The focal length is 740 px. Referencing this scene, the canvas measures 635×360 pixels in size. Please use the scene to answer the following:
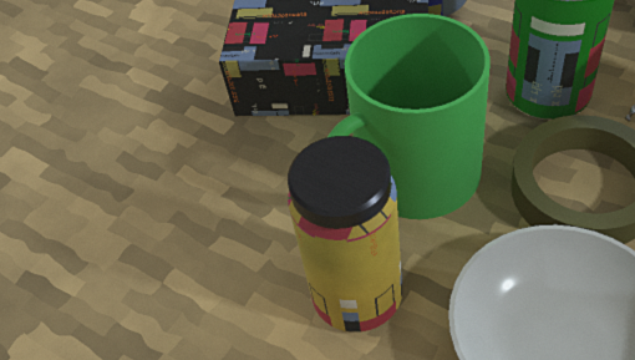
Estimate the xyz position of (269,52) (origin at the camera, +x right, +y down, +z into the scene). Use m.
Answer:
(-0.036, -0.096, 0.565)

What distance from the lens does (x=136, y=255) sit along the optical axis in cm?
53.8

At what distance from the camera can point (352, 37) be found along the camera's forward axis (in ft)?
1.85

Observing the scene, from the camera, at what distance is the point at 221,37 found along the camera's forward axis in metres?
0.68

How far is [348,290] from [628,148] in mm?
237

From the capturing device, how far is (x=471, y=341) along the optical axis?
44.8cm

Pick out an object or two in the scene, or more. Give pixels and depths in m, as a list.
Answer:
- can [559, 26]: 0.496 m
- mug [420, 80]: 0.543 m

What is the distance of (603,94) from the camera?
581 mm

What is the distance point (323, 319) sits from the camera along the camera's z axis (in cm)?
48.1

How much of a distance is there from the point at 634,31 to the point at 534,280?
0.877 ft

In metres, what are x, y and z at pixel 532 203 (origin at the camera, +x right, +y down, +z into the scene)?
(0.144, 0.016, 0.496)

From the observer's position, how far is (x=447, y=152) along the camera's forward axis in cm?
47.5

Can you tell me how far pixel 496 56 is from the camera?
62.1 centimetres
